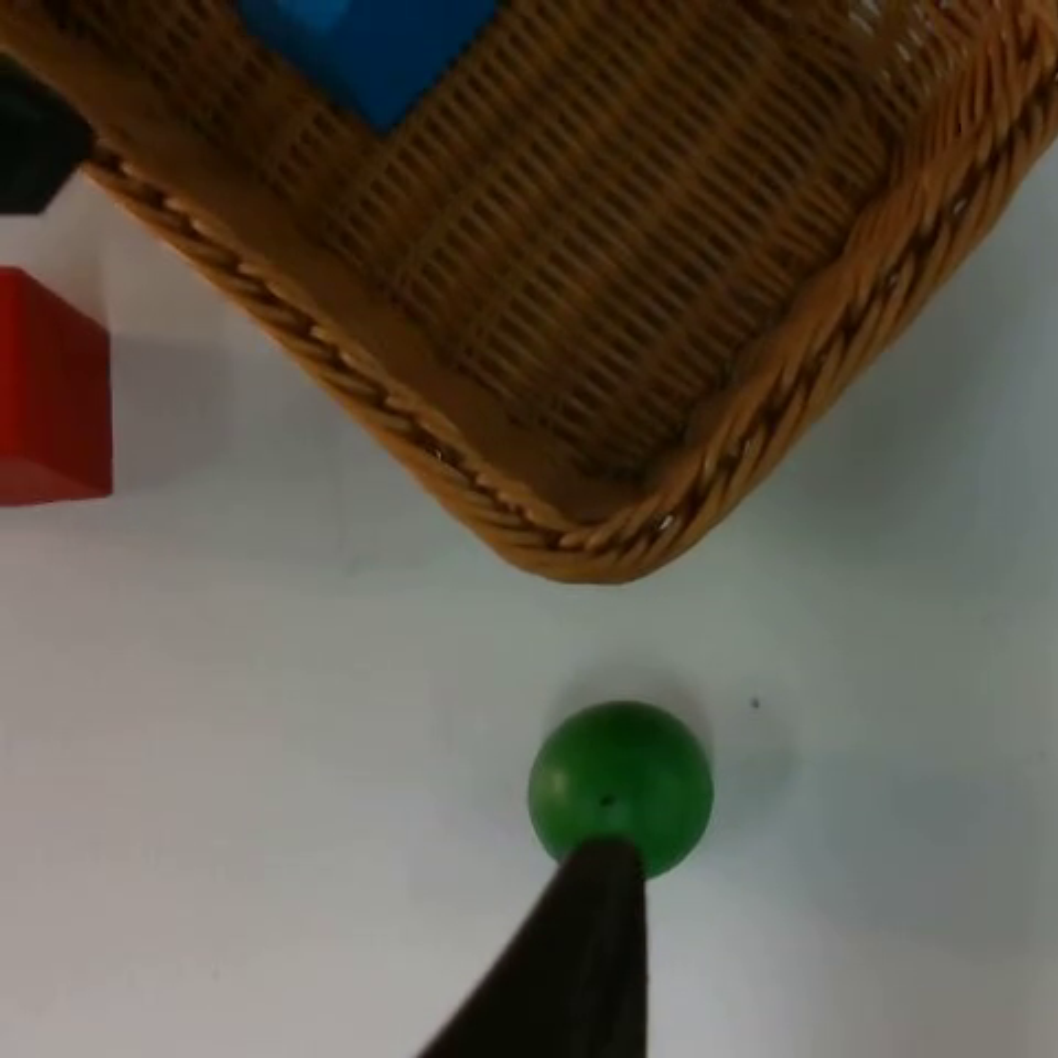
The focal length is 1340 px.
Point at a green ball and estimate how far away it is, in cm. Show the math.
Position in the image: (618, 787)
Edge pixels: (532, 770), (712, 802)
Apparent span = √((712 − 532)² + (802 − 770)²) = 183 px
Physical span ≈ 4.2 cm
Distance = focal length × physical span / apparent span = 1340 × 4.2 / 183 = 30.8 cm
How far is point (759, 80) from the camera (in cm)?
35.8
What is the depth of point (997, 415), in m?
0.352
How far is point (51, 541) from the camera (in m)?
0.359
